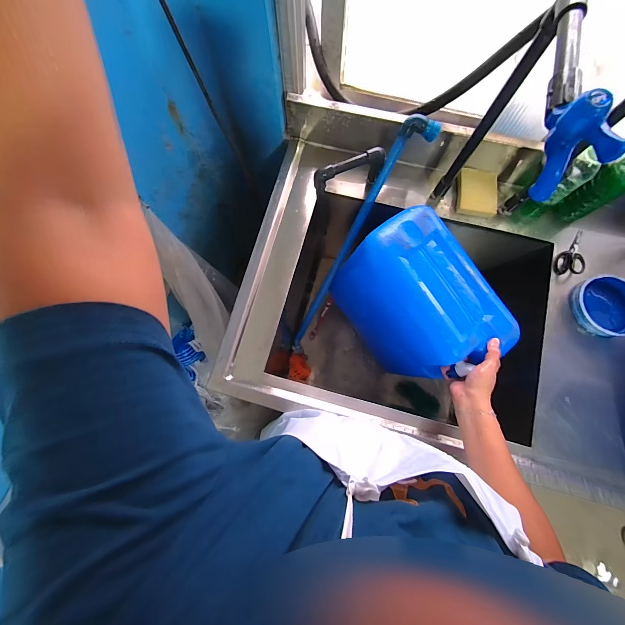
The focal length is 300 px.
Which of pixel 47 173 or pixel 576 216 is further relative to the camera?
pixel 576 216

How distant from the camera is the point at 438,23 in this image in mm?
596

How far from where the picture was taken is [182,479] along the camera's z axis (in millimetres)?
153

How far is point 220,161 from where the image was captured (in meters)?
0.76

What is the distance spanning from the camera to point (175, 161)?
0.59m

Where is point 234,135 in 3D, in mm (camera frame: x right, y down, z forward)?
(-202, -461, 770)

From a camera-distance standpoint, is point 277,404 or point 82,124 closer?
point 82,124

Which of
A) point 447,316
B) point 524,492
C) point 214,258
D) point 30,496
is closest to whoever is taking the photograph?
point 30,496

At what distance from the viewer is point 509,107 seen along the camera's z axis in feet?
1.82

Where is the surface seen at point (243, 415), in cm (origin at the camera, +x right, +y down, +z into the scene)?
(-17.1, 25.5, 73.2)

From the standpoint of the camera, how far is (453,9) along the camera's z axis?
22.55 inches

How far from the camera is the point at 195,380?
0.76 m

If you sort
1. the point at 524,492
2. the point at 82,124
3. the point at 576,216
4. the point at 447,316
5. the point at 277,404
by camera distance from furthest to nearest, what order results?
the point at 576,216
the point at 277,404
the point at 447,316
the point at 524,492
the point at 82,124

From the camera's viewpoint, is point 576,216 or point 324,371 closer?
point 576,216

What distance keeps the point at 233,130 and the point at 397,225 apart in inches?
20.57

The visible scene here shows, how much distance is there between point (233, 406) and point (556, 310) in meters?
0.75

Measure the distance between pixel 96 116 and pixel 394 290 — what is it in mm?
477

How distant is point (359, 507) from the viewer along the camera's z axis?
0.23 meters

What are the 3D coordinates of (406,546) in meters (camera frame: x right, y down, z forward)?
(0.067, 0.165, 0.209)

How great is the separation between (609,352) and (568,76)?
1.763ft

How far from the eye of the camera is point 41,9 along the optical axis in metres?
0.14

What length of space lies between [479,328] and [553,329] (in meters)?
0.20

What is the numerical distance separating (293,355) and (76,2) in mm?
823
